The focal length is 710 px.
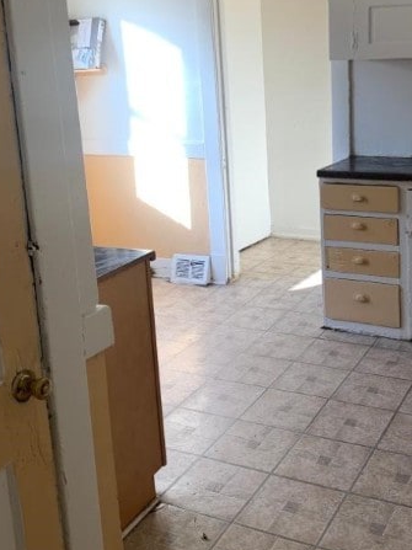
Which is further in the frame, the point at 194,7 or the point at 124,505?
the point at 194,7

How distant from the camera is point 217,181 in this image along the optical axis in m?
4.54

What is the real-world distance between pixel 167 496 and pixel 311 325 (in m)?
1.59

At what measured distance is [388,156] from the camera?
3.88m

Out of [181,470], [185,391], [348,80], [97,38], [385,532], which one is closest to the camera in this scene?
[385,532]

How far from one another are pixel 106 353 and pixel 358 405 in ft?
4.25

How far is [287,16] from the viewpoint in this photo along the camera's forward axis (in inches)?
200

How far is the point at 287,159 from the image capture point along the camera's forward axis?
546cm

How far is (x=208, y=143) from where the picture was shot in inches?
177

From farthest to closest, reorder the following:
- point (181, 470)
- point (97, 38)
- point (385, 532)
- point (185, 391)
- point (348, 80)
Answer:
point (97, 38) > point (348, 80) > point (185, 391) > point (181, 470) > point (385, 532)

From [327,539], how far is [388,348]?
57.1 inches

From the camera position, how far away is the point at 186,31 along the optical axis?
437 cm

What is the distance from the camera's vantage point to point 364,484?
2.49 metres

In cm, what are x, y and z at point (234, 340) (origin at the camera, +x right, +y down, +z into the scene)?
(15, 34, 379)

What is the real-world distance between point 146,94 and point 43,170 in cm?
336

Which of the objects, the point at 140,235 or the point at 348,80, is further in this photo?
the point at 140,235

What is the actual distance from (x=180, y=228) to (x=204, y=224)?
0.20 m

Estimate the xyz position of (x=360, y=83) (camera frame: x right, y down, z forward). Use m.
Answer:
(0.87, -1.08, 3.86)

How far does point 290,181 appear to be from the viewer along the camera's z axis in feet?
18.1

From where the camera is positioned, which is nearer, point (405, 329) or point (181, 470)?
point (181, 470)

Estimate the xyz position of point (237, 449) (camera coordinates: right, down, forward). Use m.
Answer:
(0.13, 0.66, 2.77)

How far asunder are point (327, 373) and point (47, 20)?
2328 millimetres

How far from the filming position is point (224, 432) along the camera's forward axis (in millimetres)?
2894
